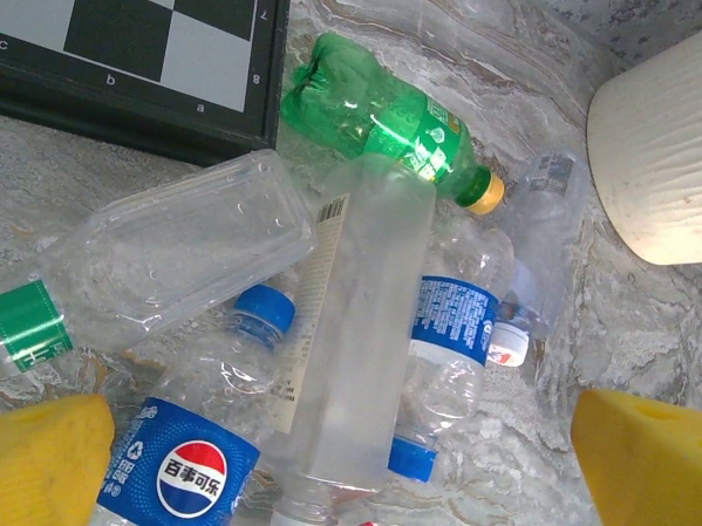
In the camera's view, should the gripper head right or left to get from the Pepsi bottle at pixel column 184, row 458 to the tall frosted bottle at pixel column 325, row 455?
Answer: right
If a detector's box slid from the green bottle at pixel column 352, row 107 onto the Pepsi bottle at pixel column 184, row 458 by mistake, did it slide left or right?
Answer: left
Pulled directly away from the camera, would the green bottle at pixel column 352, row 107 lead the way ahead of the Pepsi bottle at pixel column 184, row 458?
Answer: yes
